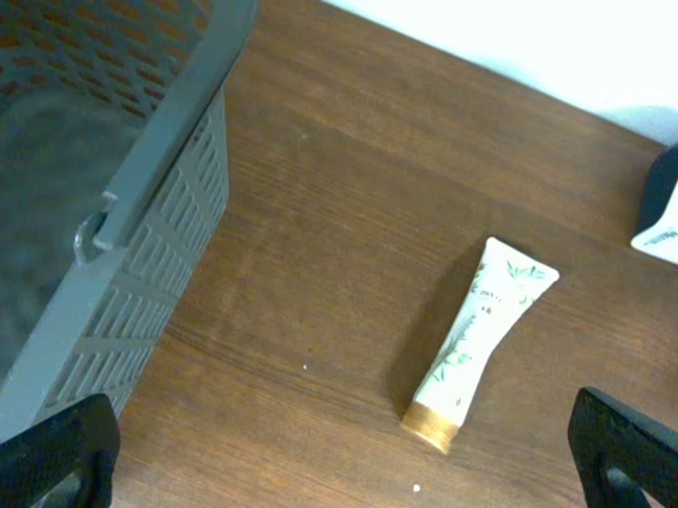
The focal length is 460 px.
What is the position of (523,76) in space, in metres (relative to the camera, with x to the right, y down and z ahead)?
(0.217, -0.208, 0.532)

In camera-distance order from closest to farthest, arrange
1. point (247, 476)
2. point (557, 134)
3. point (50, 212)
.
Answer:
point (247, 476) → point (50, 212) → point (557, 134)

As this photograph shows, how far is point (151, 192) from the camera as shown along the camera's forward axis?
0.203m

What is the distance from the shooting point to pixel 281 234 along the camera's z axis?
47.4 centimetres

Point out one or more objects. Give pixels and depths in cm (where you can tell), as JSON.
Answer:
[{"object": "tube", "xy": [476, 343], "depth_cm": 43.0}, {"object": "grey slatted basket", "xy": [106, 184]}]

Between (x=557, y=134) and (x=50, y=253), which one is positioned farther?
(x=557, y=134)

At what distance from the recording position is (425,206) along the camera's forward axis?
493 mm

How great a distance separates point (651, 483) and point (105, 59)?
0.468m

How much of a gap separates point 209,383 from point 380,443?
172 mm

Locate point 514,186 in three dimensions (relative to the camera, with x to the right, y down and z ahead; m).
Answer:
(0.196, -0.075, 0.507)

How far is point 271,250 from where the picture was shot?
470mm

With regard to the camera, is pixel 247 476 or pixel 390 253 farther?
pixel 390 253

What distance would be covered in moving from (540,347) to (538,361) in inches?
0.57

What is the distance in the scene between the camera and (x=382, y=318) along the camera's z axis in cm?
46.2

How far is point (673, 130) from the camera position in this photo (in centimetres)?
51.1

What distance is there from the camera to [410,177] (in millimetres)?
500

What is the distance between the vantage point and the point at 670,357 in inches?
18.67

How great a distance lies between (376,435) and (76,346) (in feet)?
1.016
